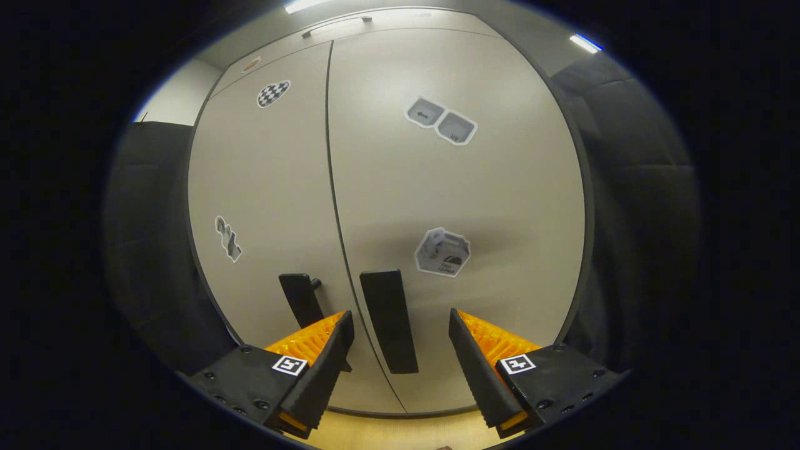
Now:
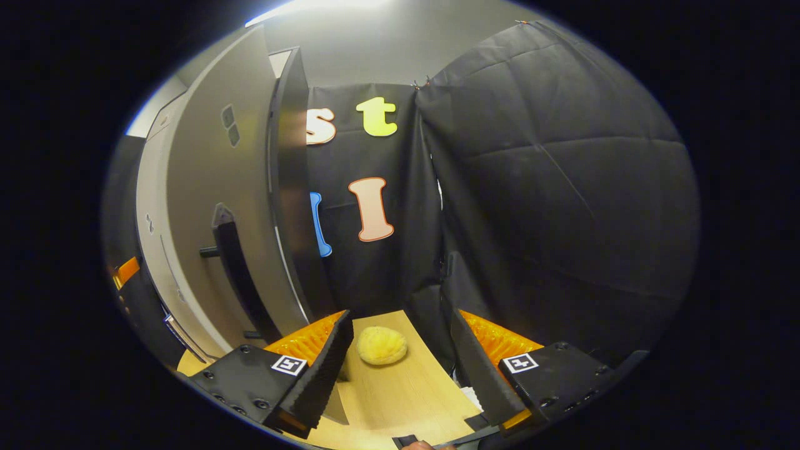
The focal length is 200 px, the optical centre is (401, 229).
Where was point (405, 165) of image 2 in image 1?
hidden
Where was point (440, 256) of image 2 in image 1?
hidden
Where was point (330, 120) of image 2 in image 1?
hidden
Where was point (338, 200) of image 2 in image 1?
hidden
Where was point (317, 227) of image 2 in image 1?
hidden
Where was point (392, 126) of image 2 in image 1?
hidden
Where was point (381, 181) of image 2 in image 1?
hidden
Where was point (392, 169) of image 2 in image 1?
hidden
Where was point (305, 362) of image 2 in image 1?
on the gripper
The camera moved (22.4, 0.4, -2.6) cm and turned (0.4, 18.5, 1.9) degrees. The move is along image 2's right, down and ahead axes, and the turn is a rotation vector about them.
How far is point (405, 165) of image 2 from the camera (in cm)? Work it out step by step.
Same point in image 1: hidden, so can't triangulate
Estimated depth ≈ 96.8 cm
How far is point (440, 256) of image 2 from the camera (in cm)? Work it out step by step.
Same point in image 1: hidden, so can't triangulate
Estimated depth ≈ 102.5 cm
